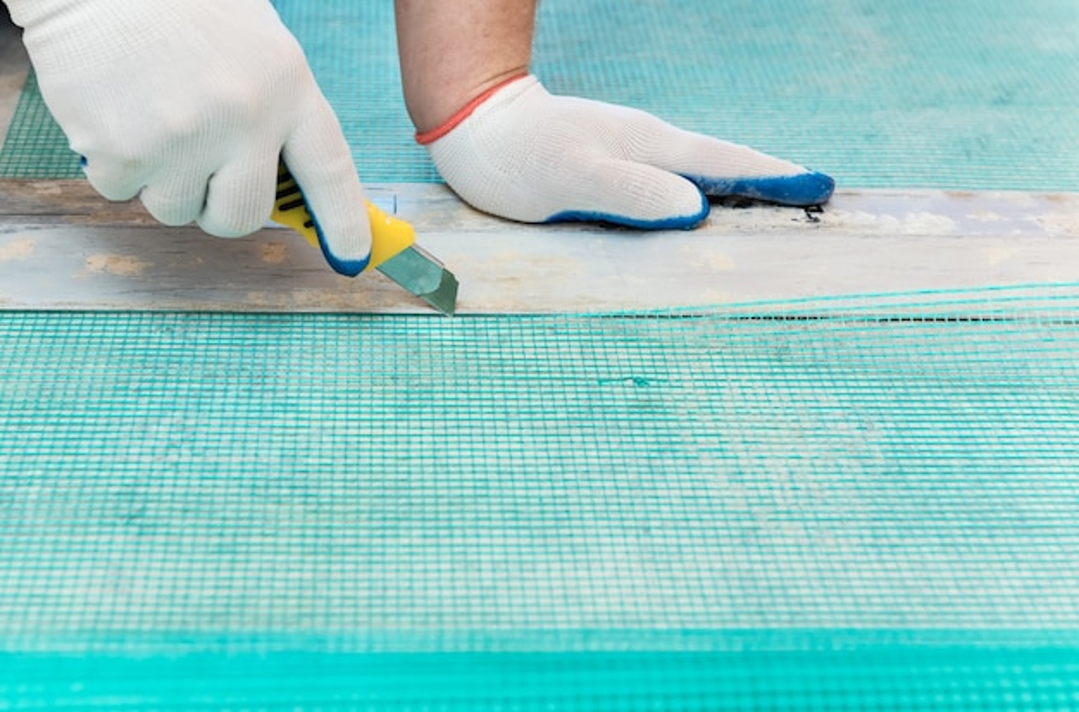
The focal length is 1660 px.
Straight-line distance, the glove cuff at (466, 112) to the white knit glove at (600, 162): 71 mm.
Seen from the camera, the yellow knife handle at (304, 224) lies at a depth of 725 mm.
In this photo, of the point at (66, 9) and the white knit glove at (600, 162), the one closer to the camera is the point at (66, 9).
The distance between the lens and the glove cuff at (466, 112) is 803 mm.
From the camera's viewpoint, the farther of the point at (624, 516) and the point at (573, 200) is the point at (573, 200).
The photo places the point at (423, 545) at a depth of 649 mm.
Straight-line distance, the point at (423, 545) to the yellow knife handle at (304, 224): 163 mm.
